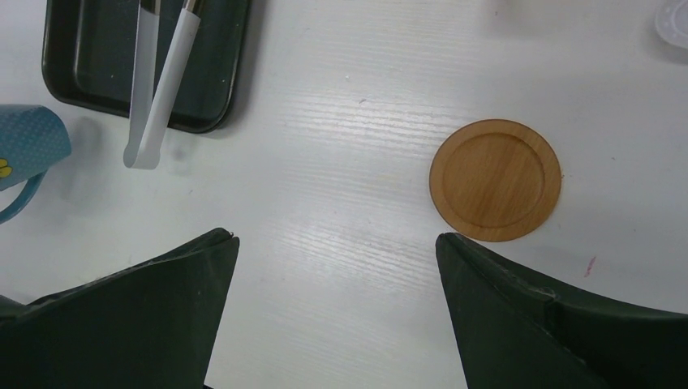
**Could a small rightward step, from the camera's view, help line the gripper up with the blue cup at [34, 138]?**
No.

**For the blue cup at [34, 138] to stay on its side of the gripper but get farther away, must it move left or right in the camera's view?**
Left.

